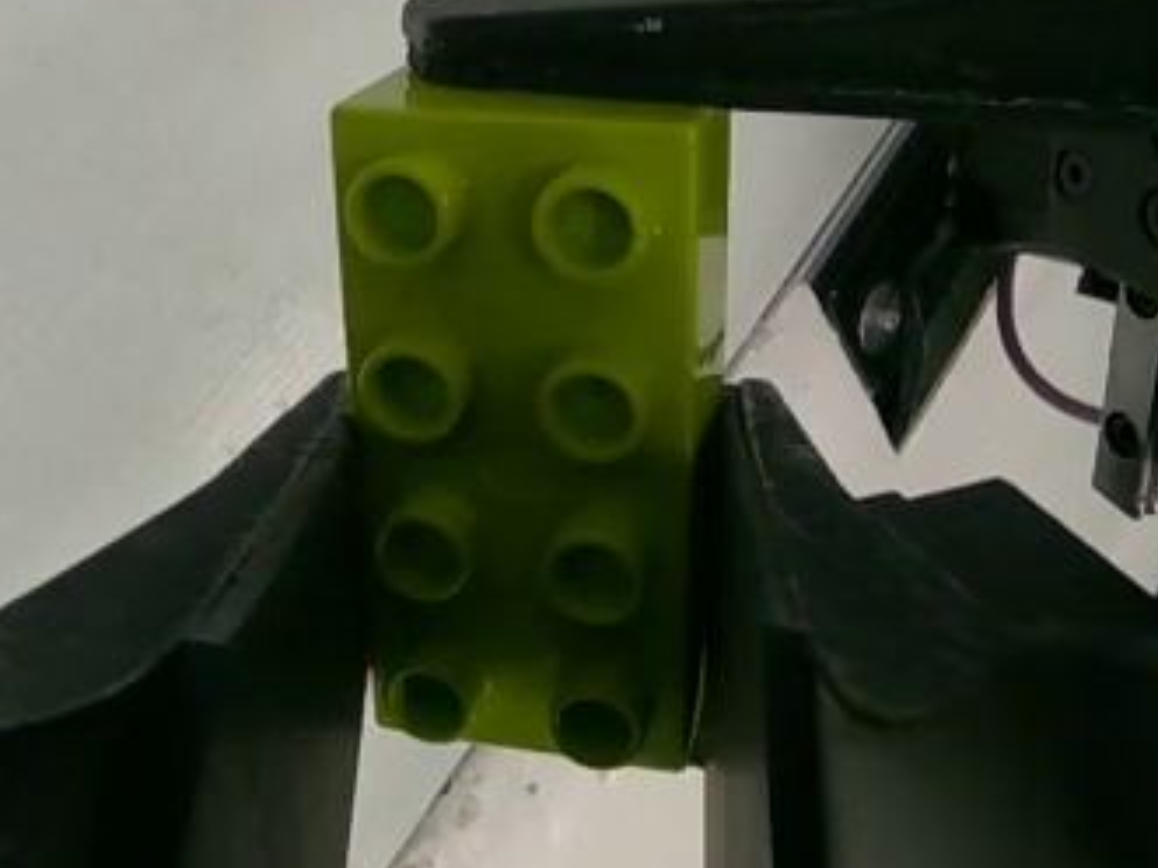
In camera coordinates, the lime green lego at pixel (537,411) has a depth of 4.7 inches.
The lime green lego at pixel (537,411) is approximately 1.2 inches in width.
